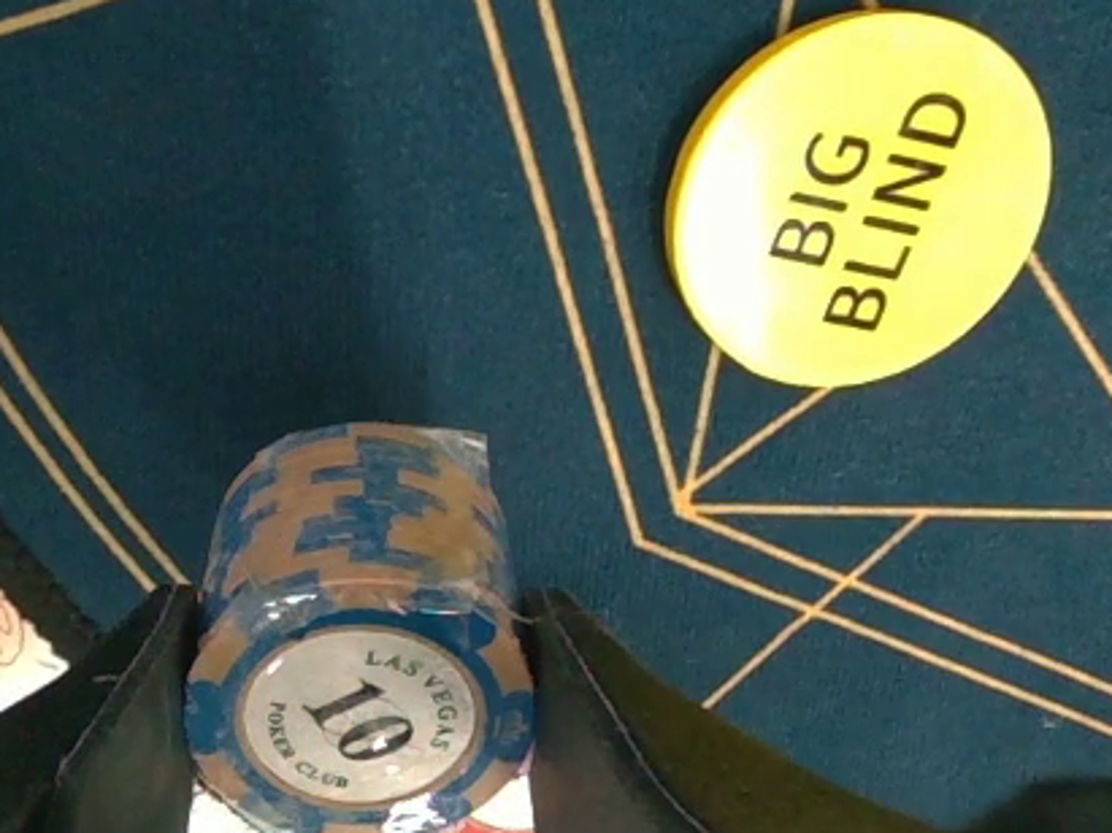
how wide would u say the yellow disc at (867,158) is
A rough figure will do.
Around 5 centimeters, I'd say.
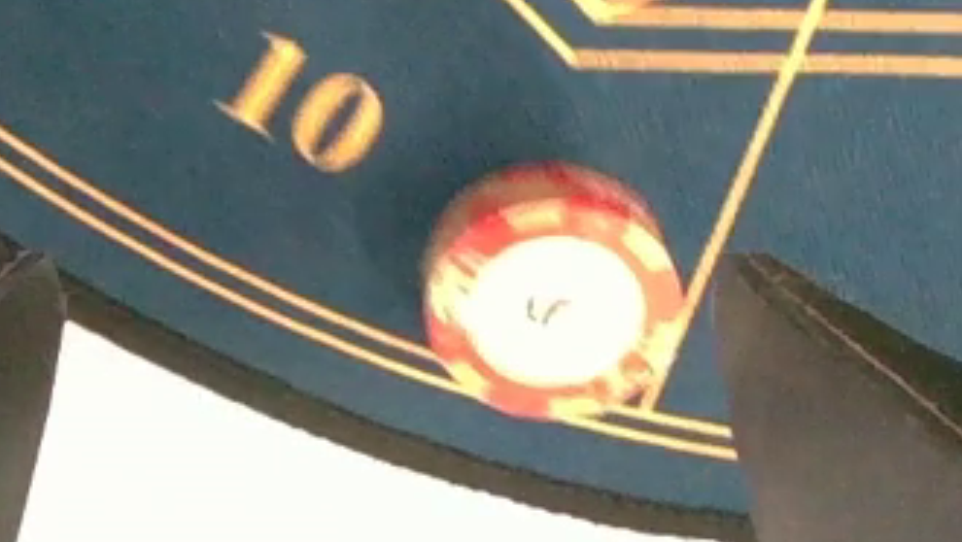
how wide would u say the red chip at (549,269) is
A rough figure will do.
Around 4 centimeters, I'd say.
